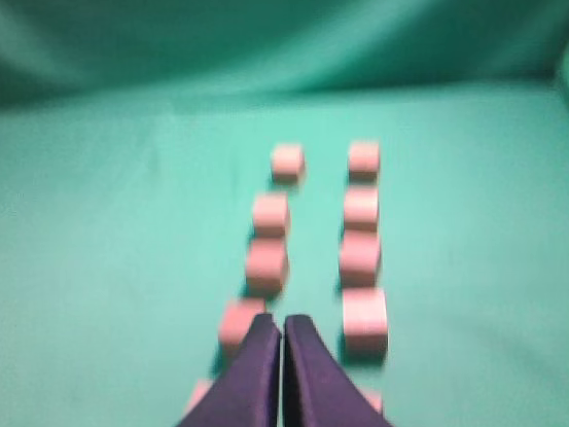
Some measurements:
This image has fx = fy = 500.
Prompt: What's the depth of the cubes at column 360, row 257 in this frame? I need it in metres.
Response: 0.396

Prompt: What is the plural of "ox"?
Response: Oxen

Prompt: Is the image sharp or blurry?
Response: Blurry and low in detail

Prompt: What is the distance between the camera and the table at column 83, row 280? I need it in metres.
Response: 0.447

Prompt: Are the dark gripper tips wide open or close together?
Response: The gripper tips are close together, with only a thin gap between them.

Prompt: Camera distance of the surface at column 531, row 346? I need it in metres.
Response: 0.346

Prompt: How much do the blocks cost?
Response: Can't tell from the photo

